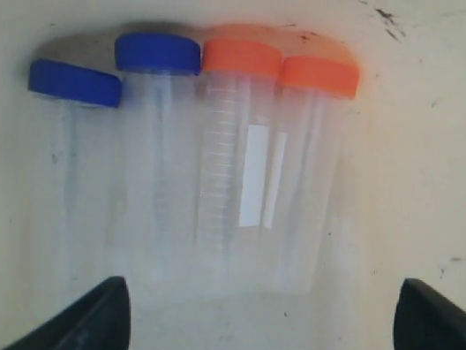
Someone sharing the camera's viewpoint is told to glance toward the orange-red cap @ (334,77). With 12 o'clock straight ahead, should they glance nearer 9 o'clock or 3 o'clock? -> 3 o'clock
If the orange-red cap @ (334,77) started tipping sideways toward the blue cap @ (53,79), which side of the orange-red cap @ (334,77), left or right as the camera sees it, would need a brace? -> left
